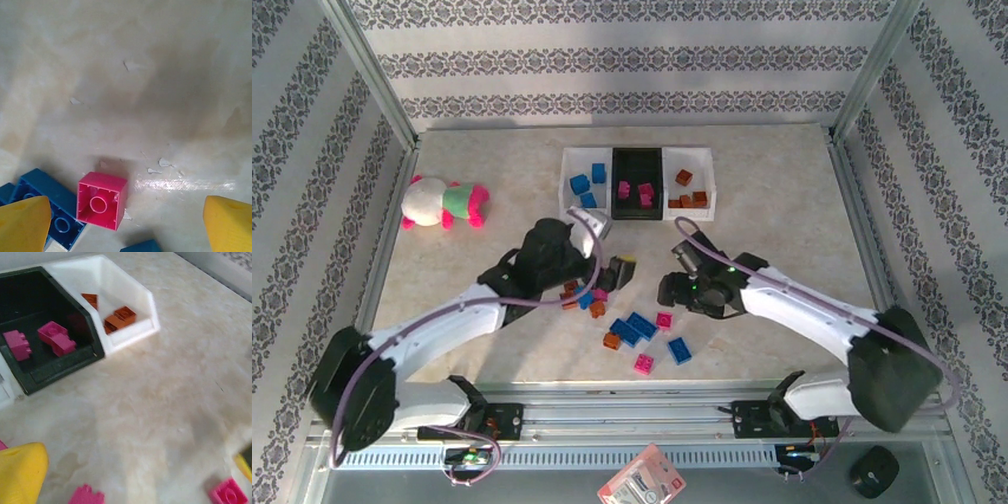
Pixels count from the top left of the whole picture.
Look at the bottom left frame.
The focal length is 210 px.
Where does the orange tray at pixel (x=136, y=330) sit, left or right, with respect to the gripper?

Left

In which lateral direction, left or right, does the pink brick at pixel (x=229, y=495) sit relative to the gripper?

Right

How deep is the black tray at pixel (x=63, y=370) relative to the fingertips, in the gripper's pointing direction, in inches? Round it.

7 inches

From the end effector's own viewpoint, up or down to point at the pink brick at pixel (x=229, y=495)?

Down

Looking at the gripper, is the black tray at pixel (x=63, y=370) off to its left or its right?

Left

